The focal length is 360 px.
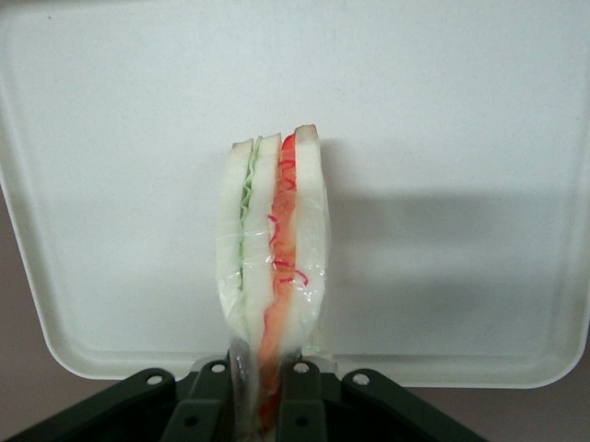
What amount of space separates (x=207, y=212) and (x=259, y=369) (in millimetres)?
143

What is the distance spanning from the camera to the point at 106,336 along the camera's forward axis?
280mm

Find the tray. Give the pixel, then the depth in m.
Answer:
(462,119), 0.210 m

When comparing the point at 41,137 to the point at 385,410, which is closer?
the point at 385,410

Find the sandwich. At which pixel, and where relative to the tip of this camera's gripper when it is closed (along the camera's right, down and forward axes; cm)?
(273, 249), offset (0.3, -4.3, -2.4)

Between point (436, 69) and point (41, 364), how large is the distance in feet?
1.203

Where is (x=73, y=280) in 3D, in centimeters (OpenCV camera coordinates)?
(-17.0, 4.1, 26.9)

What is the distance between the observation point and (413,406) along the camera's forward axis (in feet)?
0.319

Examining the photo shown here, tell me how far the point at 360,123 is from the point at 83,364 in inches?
10.97

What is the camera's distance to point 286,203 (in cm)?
14.9

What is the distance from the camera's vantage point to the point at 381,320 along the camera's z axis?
251 millimetres

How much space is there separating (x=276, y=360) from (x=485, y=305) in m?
0.178

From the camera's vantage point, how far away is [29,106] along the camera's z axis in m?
0.235

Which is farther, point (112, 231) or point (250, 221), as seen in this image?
point (112, 231)

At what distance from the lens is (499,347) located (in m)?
0.247

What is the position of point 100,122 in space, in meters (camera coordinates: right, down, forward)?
(-0.129, -0.068, 0.233)

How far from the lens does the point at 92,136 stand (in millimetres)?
236

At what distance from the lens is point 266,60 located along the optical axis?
21.2 cm

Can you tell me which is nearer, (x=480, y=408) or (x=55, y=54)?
(x=55, y=54)
